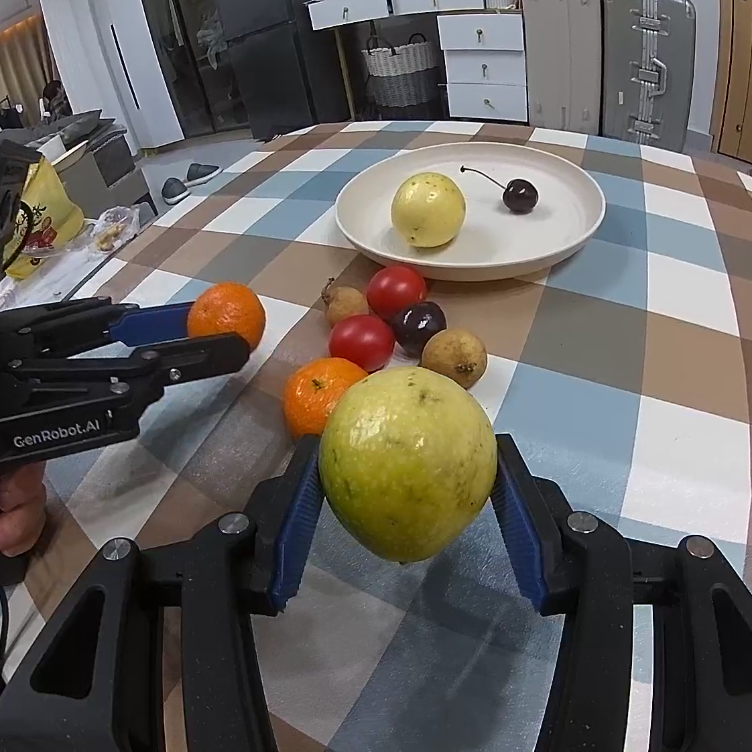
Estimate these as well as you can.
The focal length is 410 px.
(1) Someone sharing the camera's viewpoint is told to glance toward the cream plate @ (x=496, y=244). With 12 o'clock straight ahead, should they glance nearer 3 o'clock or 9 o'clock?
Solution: 3 o'clock
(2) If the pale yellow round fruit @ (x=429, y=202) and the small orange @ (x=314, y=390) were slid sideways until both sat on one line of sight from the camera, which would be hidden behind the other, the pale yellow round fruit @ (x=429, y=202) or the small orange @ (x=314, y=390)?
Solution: the pale yellow round fruit
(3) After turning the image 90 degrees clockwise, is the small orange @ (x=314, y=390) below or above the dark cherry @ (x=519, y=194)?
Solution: above
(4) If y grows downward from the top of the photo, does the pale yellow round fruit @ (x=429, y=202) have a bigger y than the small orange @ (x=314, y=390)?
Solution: no
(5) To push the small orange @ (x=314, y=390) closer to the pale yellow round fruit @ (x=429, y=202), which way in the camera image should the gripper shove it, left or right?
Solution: right
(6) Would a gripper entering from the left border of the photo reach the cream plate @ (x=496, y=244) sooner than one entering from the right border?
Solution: no
